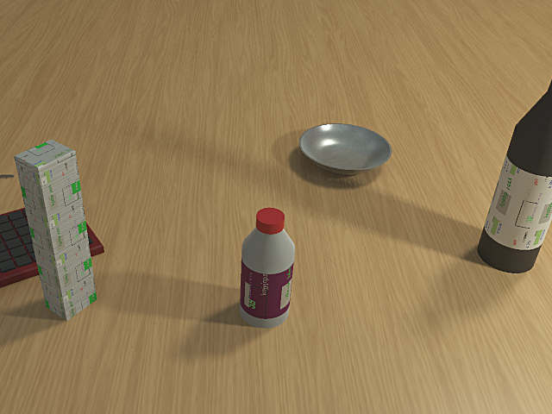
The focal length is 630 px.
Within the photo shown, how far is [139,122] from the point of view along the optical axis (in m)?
1.09

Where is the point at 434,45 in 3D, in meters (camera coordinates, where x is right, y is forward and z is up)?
(0.378, 1.492, 0.386)

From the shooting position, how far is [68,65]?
4.173 ft

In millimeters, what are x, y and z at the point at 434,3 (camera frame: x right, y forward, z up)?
(447, 1763, 573)

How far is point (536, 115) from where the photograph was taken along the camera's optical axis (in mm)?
717

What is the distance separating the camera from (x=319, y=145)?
3.435 ft

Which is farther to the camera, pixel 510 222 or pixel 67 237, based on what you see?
pixel 510 222

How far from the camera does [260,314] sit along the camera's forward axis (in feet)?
2.30

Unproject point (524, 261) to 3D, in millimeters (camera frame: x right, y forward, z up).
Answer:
(322, 807, -71)

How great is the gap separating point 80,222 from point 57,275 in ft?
0.20

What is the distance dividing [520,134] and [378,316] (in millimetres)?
271

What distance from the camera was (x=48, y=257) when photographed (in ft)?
2.16

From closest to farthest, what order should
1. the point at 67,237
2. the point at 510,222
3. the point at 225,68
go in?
the point at 67,237 → the point at 510,222 → the point at 225,68

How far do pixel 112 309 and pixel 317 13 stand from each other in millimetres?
1142

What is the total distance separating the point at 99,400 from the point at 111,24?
1076 mm

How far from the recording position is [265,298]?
2.251 ft

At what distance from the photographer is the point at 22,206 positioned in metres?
0.87

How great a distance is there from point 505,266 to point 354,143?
349mm

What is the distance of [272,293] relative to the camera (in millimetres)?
683

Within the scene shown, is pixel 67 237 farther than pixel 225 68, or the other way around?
pixel 225 68

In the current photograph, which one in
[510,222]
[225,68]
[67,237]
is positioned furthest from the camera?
[225,68]

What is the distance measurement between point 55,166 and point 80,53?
2.628 feet
